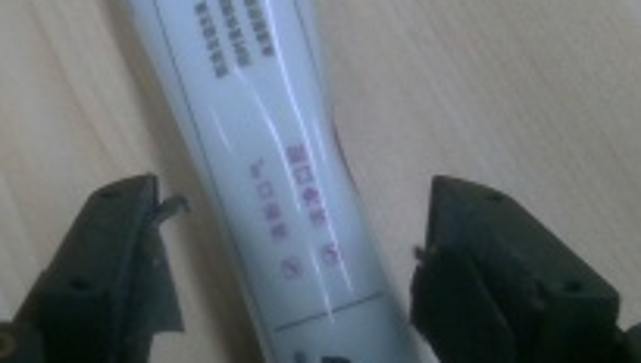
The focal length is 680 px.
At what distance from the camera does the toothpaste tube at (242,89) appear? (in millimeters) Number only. 115
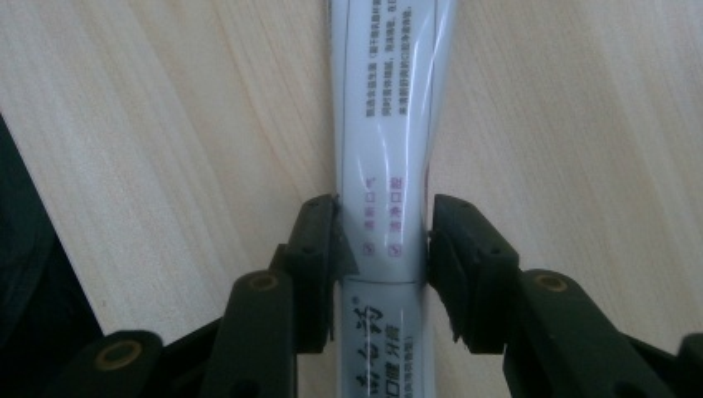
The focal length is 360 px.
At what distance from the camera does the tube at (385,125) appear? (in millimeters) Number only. 82
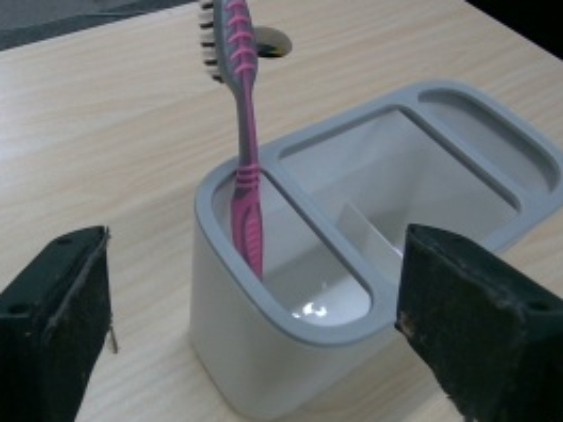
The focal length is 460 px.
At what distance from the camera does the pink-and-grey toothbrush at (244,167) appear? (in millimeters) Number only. 166
